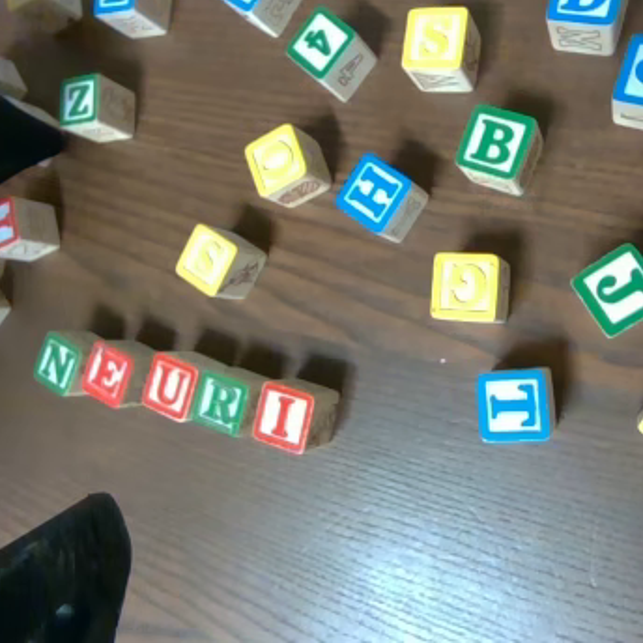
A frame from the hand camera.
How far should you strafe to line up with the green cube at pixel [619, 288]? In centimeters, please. My estimate is 9cm to the right.
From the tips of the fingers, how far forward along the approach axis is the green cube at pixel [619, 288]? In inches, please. About 6in along the axis.
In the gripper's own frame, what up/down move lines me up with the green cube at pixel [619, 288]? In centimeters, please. The gripper should go 3cm down.
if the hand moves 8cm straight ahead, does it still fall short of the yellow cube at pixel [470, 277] yes
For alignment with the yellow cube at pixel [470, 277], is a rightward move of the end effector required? yes
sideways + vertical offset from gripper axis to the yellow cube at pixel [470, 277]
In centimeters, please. You'd move 2cm to the right and 3cm down.
